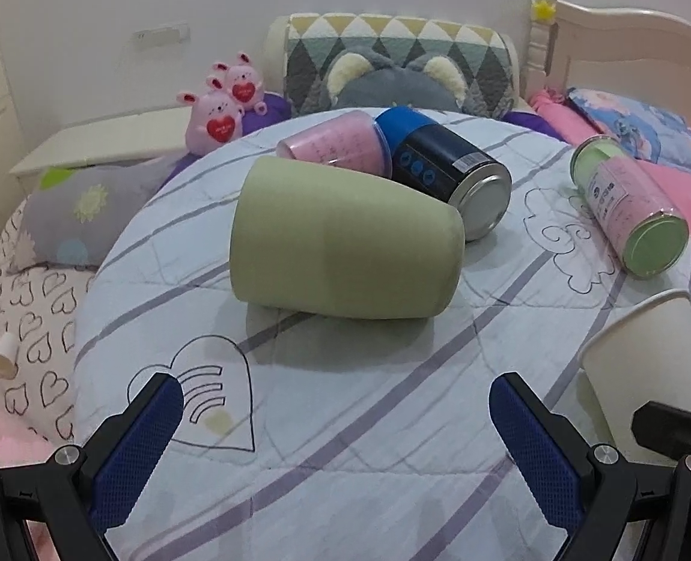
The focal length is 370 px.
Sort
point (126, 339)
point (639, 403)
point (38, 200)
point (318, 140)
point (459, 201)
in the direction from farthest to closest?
point (38, 200), point (318, 140), point (459, 201), point (126, 339), point (639, 403)

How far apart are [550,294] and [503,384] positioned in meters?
0.143

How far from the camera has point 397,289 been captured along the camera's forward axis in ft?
0.549

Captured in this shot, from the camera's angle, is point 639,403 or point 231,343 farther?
point 231,343

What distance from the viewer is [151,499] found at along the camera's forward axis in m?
0.121

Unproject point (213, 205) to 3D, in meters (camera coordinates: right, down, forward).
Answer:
(-0.104, -0.059, 0.275)

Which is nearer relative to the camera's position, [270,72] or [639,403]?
[639,403]

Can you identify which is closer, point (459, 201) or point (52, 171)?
point (459, 201)

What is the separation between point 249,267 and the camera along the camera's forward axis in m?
0.161

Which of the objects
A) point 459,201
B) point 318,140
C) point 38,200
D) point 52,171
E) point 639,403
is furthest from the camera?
point 52,171

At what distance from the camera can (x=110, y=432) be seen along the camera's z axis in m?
0.073

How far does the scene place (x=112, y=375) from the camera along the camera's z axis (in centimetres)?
16.4

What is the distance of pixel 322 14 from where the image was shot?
3.134 ft

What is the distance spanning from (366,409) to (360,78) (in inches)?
34.81

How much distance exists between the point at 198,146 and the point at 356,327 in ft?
1.915

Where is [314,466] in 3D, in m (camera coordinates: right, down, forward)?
(-0.012, 0.077, 0.139)

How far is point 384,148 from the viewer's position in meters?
0.258

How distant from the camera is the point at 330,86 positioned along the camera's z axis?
867 millimetres

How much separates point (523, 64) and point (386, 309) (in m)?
1.260

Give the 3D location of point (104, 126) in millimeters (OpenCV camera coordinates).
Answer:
(-957, -608, 1152)

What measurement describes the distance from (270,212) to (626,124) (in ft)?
3.816

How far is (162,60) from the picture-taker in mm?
1067

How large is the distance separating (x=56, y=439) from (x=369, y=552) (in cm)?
72.4
